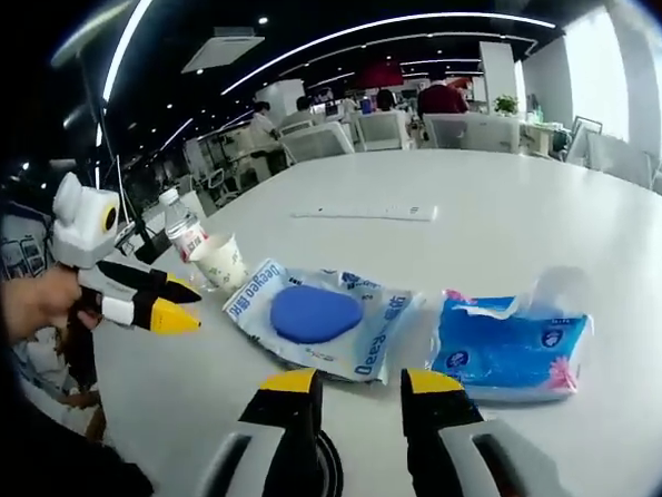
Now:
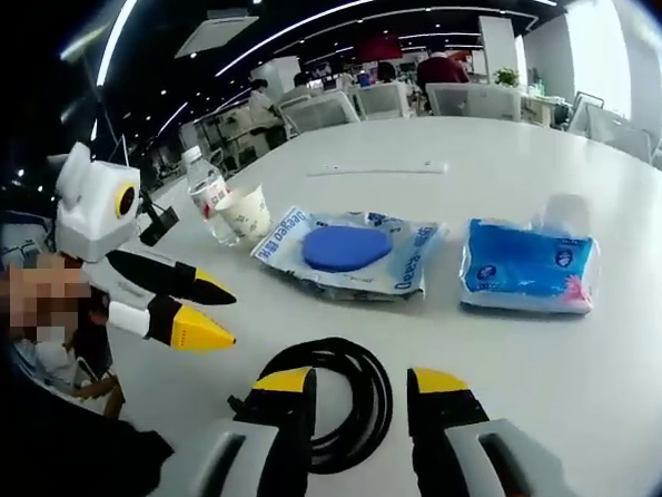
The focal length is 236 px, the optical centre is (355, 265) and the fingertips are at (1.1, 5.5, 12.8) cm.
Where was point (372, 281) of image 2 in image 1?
[333, 360]
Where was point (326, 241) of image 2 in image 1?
[295, 304]
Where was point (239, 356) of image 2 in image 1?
[211, 404]
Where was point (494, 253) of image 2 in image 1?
[468, 337]
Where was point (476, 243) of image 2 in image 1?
[447, 328]
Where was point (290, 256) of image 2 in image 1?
[259, 318]
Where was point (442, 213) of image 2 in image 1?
[422, 274]
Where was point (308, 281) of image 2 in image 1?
[271, 352]
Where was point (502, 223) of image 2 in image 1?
[478, 306]
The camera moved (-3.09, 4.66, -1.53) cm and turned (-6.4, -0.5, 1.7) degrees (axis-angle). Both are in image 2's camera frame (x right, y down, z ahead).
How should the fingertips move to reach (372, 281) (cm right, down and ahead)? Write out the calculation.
Match in image 1: (333, 360)
Lens distortion: too large to triangulate
Depth by eye ≈ 22.4 cm
Right of the camera = (x - centre x) * depth / focal length = (372 - 355) * 22.4 / 236 = 1.6 cm
Down from the camera = (y - centre y) * depth / focal length = (281 - 265) * 22.4 / 236 = 1.5 cm
Offset = (right, down, depth) - fingertips = (1.6, 1.5, 22.4) - (1.1, 5.5, 12.8) = (0.5, -4.0, 9.6) cm
Between the fingers? no
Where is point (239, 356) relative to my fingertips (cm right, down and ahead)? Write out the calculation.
Match in image 1: (211, 404)
Lens distortion: too large to triangulate
Depth by eye ≈ 20.7 cm
Right of the camera ≈ -11.9 cm
Down from the camera ≈ 9.2 cm
Offset = (right, down, depth) - fingertips = (-11.9, 9.2, 20.7) - (1.1, 5.5, 12.8) = (-13.0, 3.7, 7.9) cm
Between the fingers? no
